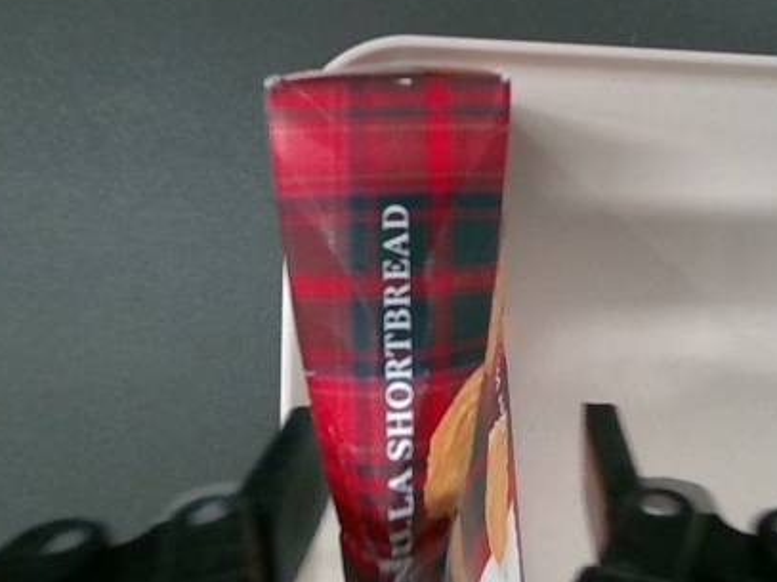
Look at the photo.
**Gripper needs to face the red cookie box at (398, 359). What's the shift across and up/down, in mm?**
Just 4 millimeters to the left and 35 millimeters up.

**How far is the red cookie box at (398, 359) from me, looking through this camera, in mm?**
Estimated at 113 millimeters.

